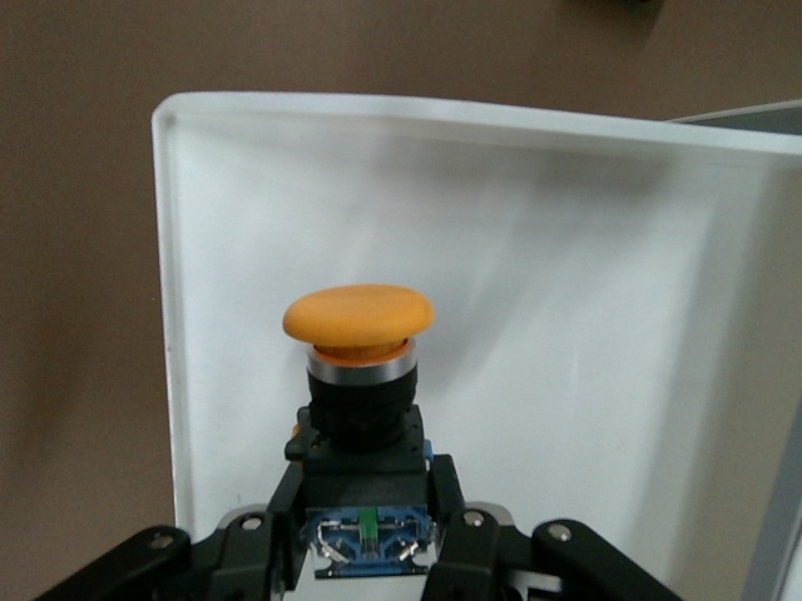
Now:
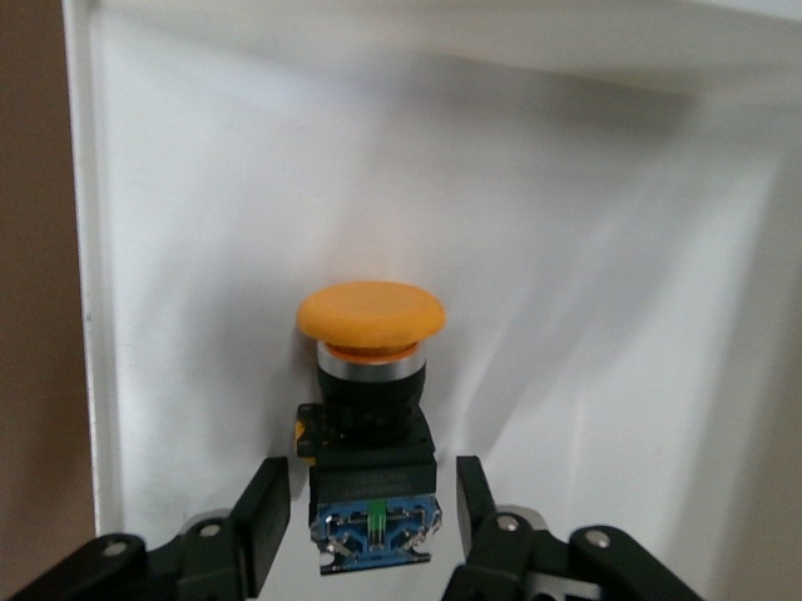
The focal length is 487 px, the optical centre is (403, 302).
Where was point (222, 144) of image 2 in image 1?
[265, 216]
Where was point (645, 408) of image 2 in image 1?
[610, 411]
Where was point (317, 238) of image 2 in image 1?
[338, 283]
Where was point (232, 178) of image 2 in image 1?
[273, 240]
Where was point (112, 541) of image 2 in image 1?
on the gripper
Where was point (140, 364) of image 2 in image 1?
[205, 381]
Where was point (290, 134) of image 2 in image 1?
[316, 206]
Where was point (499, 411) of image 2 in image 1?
[486, 414]
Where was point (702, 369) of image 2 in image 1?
[658, 379]
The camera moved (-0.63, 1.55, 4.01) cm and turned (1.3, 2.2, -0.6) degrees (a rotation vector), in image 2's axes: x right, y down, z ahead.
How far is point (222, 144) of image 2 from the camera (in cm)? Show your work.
Same point in image 1: (265, 216)
Lens distortion: small
Without the rotation = (265, 216) rotated by (-1.3, -2.2, 0.6) degrees = (246, 225)
Shift in y = 225 - 144 = 81 px
Pixels from centre = 225 - 302 = -77 px
Depth = (focal length × move down - pixels from centre × move ahead) / shift = (487 × 1.55 - (-77) × 4.01) / 81 = (754.85 - (-308.77)) / 81 = 1063.62 / 81 = 13.1 cm
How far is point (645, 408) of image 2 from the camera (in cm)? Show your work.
Same point in image 1: (610, 411)
Lens distortion: small
Without the rotation = (610, 411) rotated by (-1.3, -2.2, 0.6) degrees = (588, 423)
Shift in x = 588 - 645 = -57 px
Pixels from centre = 588 - 403 = 185 px
Depth = (focal length × move right - pixels from centre × move ahead) / shift = (487 × (-0.63) - 185 × 4.01) / (-57) = (-306.81 - 741.85) / (-57) = -1048.66 / (-57) = 18.4 cm
